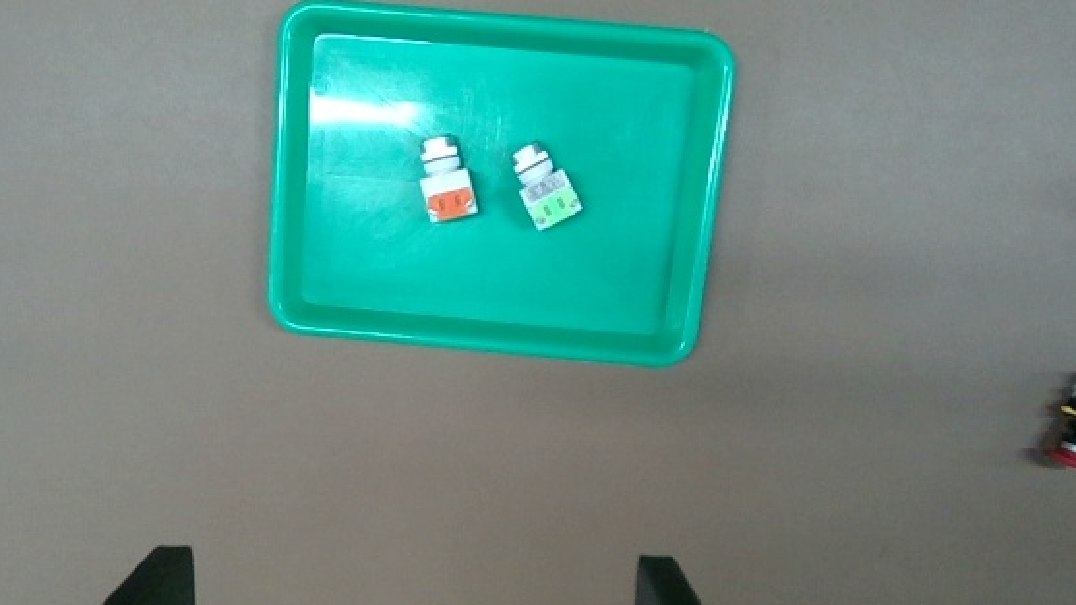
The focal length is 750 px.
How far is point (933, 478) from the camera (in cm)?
62.8
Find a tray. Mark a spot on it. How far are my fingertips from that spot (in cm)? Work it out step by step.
Where the fingertips would meet: at (415, 599), depth: about 16.4 cm
Tray: at (360, 252), depth: about 60.4 cm
Forward = object depth - fingertip depth = 60.4 - 16.4 = 44.0 cm
Right of the fingertips: about -7.2 cm
Down from the fingertips: about -11.3 cm
Straight-line distance = sqrt(forward^2 + right^2 + down^2) = sqrt(44.0^2 + (-7.2)^2 + (-11.3)^2) = 46.0 cm
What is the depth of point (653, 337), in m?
0.605
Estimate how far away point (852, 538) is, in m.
0.640
